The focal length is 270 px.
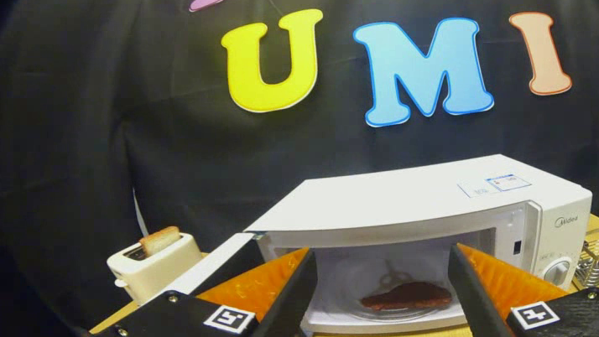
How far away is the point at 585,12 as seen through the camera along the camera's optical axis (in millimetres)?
336

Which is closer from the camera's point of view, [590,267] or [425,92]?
[590,267]

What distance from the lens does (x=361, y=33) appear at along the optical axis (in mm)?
619

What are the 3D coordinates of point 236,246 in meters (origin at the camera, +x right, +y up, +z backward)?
(-0.071, -0.092, -0.275)

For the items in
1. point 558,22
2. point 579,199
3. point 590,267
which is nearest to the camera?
point 579,199

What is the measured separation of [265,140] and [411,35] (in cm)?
49.7

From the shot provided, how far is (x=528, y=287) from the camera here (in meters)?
0.072

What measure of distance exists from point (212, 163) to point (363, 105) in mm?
465

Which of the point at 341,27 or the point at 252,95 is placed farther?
the point at 252,95

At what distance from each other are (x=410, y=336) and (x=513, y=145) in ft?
1.902

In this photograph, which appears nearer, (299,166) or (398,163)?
(398,163)

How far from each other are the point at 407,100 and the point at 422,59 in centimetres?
13.2

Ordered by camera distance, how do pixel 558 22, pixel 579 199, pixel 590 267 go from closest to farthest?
1. pixel 579 199
2. pixel 590 267
3. pixel 558 22

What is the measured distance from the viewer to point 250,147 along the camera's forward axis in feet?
2.442

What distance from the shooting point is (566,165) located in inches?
18.93

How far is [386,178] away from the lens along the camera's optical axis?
0.418 meters

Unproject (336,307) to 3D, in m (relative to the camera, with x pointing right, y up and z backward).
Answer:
(0.039, -0.243, -0.369)

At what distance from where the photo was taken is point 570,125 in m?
0.462

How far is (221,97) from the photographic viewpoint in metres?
0.752

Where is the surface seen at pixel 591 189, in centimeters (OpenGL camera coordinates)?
(80.6, -10.6, -44.8)

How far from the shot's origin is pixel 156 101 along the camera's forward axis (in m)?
0.808

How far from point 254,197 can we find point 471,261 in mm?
684

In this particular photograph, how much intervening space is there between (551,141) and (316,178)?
651 mm
